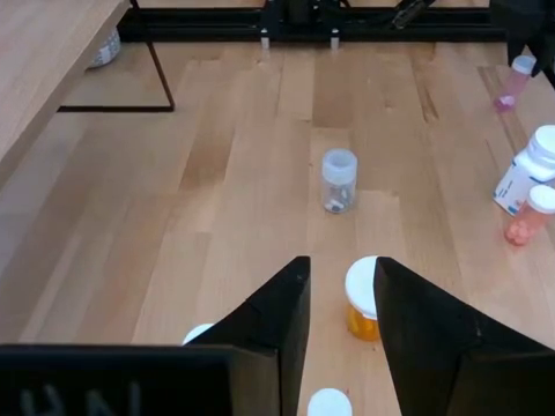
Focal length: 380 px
Would the test x > width / 2 evaluate to true for the larger white bottle at pixel <544, 161>? yes
If the image were flipped top to bottom before planning, on which side, right or left, would the small orange bottle at pixel <544, 202> appear? right
